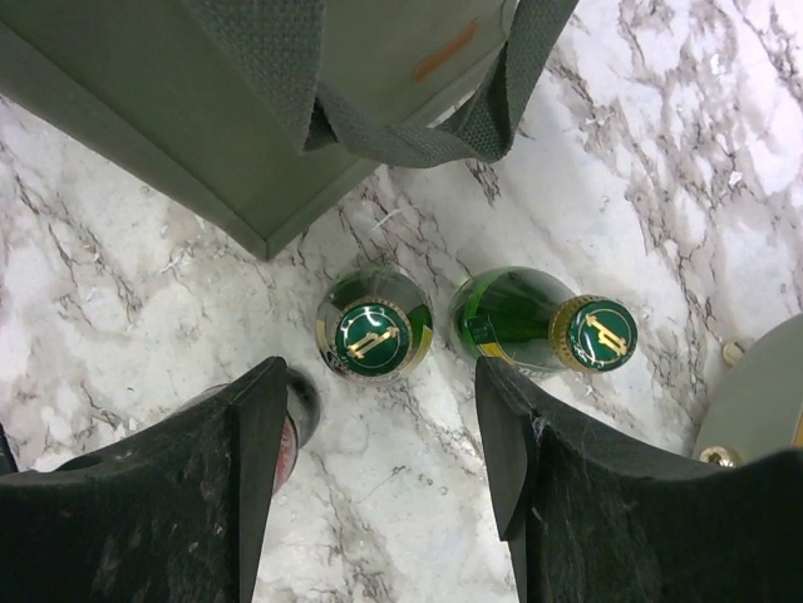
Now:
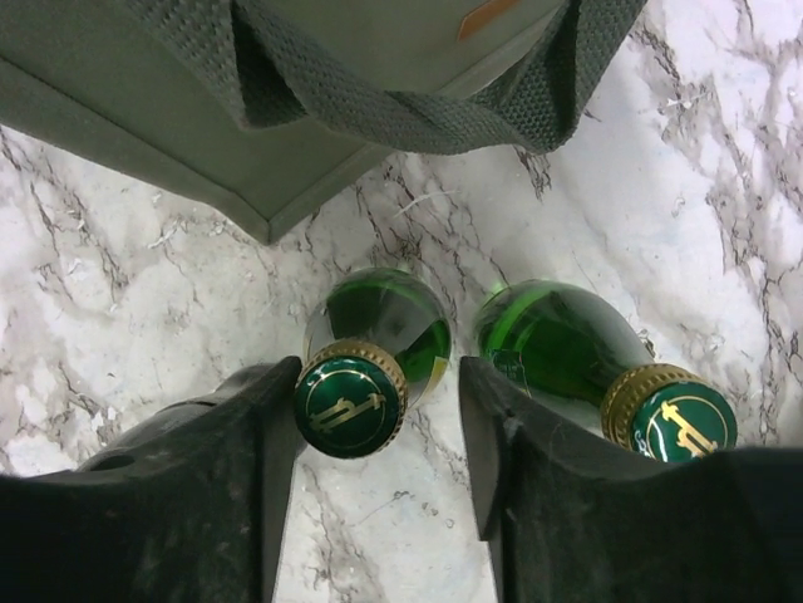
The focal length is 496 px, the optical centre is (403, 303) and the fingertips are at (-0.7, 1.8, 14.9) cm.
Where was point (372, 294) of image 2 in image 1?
[368, 282]
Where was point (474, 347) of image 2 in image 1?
[452, 332]
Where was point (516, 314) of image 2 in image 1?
[482, 291]
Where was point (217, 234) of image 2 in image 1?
[220, 256]
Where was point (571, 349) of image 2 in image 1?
[526, 309]
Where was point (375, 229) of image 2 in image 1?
[357, 241]
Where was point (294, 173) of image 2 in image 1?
[289, 197]
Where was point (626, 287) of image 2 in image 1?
[570, 272]
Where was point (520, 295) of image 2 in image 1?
[482, 280]
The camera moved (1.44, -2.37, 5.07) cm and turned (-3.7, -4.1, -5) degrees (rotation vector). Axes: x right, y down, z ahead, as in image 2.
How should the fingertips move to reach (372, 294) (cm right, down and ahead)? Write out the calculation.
Same point in image 1: (368, 282)
Lens distortion: small
Without the rotation = (368, 282) rotated by (3.7, 4.1, 5) degrees = (407, 248)
Parallax in y = 248 - 294 = -46 px
Pixels from centre = 248 - 303 = -55 px
Depth = (focal length × move down - pixels from centre × move ahead) / parallax = (496 × (-2.37) - (-55) × 5.07) / (-46) = (-1175.52 - (-278.85)) / (-46) = -896.67 / (-46) = 19.5 cm
Right of the camera = (x - centre x) × depth / focal length = (372 - 403) × 19.5 / 496 = -1.2 cm
Down from the camera = (y - centre y) × depth / focal length = (294 - 303) × 19.5 / 496 = -0.4 cm
Offset = (right, down, depth) - fingertips = (-1.2, -0.4, 19.5) - (-0.7, 1.8, 14.9) = (-0.5, -2.2, 4.6) cm
If I closed now, would that point be between the fingertips? no
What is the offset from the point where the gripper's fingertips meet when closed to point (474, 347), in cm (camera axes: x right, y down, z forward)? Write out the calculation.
Same point in image 1: (452, 332)
Lens distortion: small
Without the rotation = (452, 332) rotated by (3.7, 4.1, 5) degrees = (487, 306)
Parallax in y = 306 - 347 = -41 px
Pixels from centre = 306 - 303 = 3 px
Depth = (focal length × move down - pixels from centre × move ahead) / parallax = (496 × (-2.37) - 3 × 5.07) / (-41) = (-1175.52 - 15.21) / (-41) = -1190.73 / (-41) = 29.0 cm
Right of the camera = (x - centre x) × depth / focal length = (474 - 403) × 29.0 / 496 = 4.2 cm
Down from the camera = (y - centre y) × depth / focal length = (347 - 303) × 29.0 / 496 = 2.6 cm
Offset = (right, down, depth) - fingertips = (4.2, 2.6, 29.0) - (-0.7, 1.8, 14.9) = (4.9, 0.8, 14.1) cm
If I closed now, would that point be between the fingertips? no
